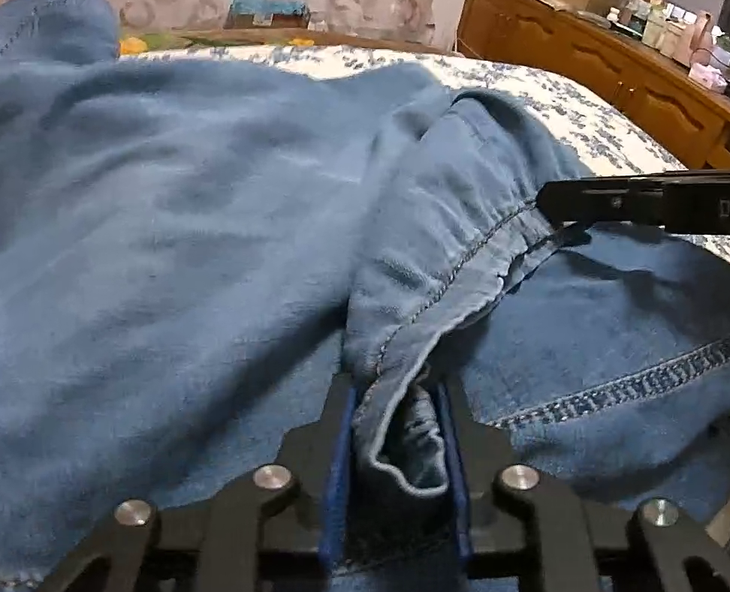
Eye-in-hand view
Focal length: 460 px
- further back: the wooden dresser at 615,73 or point 268,49: the wooden dresser at 615,73
